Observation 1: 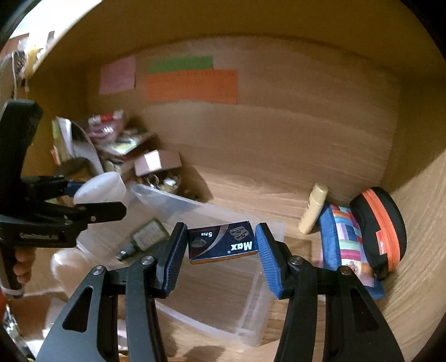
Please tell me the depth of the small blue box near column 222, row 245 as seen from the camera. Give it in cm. 11.3 cm
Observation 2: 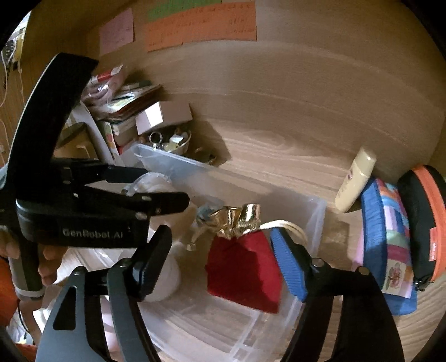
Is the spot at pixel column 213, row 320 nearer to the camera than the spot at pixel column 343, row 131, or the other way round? The spot at pixel column 213, row 320
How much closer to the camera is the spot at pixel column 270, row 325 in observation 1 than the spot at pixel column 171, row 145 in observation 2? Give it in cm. 10.0 cm
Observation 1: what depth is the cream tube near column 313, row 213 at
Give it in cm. 27.0 cm
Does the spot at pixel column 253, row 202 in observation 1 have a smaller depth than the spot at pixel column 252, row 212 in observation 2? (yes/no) No
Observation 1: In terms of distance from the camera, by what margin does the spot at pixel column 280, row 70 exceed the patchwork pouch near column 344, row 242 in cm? 3.0 cm
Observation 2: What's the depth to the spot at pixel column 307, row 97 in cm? 18.6 cm
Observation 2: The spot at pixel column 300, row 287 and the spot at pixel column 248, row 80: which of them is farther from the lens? The spot at pixel column 248, row 80
